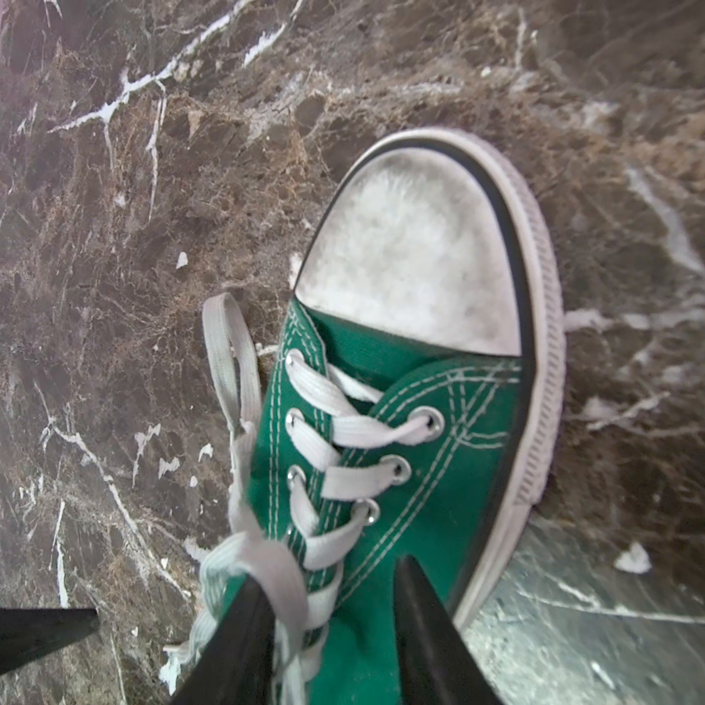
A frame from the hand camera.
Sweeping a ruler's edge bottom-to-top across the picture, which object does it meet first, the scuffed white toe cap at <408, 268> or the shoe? The shoe.
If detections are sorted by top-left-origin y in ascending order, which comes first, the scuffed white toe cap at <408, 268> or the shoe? The scuffed white toe cap.
